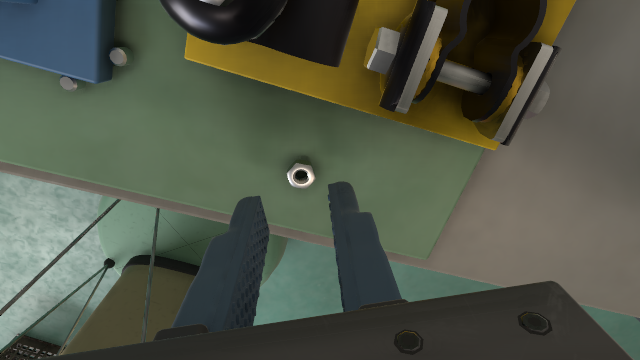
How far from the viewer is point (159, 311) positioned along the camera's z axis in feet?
2.54

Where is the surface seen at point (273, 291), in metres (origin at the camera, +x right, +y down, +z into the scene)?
(-0.176, 0.422, 1.264)

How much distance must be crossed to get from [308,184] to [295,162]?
1.4 cm

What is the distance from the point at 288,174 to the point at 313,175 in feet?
0.04

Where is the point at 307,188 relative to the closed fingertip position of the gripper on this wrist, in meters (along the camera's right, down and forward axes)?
(0.003, -0.008, 0.038)

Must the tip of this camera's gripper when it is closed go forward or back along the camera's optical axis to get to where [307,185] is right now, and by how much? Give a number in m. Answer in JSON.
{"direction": "forward", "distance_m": 0.029}

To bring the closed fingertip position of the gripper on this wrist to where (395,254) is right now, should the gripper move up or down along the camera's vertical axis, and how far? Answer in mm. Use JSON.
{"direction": "down", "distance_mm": 38}

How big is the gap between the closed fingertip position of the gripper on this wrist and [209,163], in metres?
0.06

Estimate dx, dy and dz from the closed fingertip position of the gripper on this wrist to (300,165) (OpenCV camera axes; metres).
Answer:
(0.000, -0.021, 0.024)

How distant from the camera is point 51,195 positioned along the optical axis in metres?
1.07

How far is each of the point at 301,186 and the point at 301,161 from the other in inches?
0.53

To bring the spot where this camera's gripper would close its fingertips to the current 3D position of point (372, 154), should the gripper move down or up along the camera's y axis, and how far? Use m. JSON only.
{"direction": "up", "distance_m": 0.027}

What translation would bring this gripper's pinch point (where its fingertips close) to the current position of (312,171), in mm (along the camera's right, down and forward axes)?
(6, -17, 26)

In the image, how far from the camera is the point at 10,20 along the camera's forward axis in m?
0.14

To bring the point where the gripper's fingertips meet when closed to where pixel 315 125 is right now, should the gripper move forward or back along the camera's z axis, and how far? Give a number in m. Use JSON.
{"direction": "forward", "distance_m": 0.023}

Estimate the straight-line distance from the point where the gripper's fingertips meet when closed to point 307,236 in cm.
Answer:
7.3

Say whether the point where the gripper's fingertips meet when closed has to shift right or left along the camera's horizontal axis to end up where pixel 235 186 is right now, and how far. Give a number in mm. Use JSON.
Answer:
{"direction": "left", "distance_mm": 37}

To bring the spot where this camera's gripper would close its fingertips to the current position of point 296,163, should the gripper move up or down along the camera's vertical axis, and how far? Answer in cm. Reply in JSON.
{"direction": "up", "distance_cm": 2.2}

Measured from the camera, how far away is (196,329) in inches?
3.06

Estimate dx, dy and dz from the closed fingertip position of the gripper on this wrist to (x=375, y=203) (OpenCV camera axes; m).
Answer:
(0.042, 0.001, 0.043)
